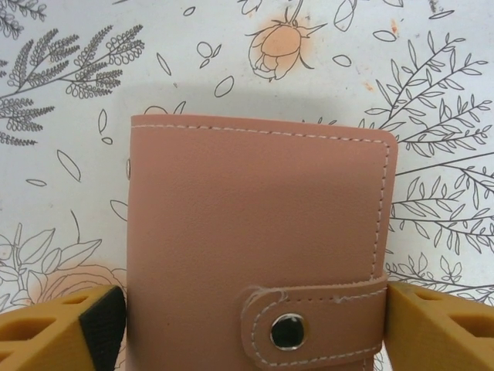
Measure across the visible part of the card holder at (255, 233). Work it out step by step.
True size ≈ 6.6 cm
Opposite edges: (127, 241), (384, 250)
Size in pixels = √((384 − 127)² + (250 − 241)²) = 257 px
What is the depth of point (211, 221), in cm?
6.9
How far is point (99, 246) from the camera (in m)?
0.109
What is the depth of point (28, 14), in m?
0.103
